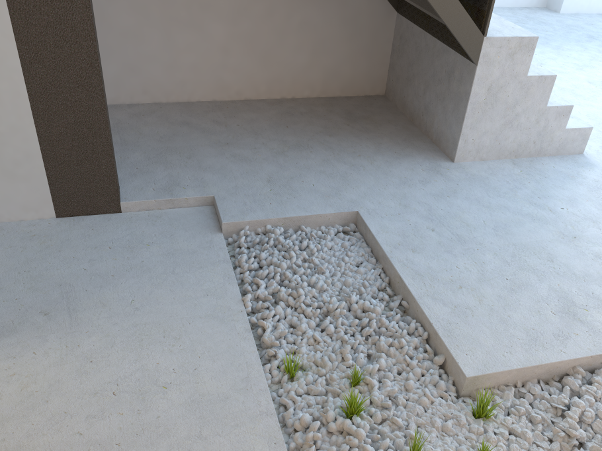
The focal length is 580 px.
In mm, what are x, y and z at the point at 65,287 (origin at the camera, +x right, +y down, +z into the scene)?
(-995, 265, 2470)

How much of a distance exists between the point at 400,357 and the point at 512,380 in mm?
429

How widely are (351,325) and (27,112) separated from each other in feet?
5.54

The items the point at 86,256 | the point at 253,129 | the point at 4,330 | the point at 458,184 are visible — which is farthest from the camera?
the point at 253,129

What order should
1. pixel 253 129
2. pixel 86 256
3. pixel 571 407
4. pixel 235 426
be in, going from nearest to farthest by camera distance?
pixel 235 426 < pixel 571 407 < pixel 86 256 < pixel 253 129

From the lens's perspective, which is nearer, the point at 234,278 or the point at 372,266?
the point at 234,278

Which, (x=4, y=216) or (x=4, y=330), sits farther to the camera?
(x=4, y=216)

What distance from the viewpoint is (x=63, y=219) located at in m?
2.91

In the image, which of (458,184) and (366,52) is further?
(366,52)

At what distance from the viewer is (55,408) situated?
6.32 feet

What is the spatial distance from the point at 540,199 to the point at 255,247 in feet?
5.35

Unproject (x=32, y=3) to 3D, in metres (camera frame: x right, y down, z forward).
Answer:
(-1.06, -0.87, 2.43)

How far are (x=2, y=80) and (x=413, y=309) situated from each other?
1.99 meters

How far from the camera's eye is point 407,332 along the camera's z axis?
2.39 metres

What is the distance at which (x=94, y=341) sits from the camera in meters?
2.21

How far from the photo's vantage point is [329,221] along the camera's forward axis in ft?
9.96

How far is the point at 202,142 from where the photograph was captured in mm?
3622

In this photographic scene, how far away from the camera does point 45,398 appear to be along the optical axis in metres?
1.96

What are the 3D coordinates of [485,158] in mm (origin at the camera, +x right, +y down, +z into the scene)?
(1136, -410, 3651)

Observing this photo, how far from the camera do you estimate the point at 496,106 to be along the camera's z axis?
347 cm

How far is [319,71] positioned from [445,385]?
9.12ft

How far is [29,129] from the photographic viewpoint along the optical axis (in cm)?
267

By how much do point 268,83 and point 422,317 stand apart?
7.92 ft
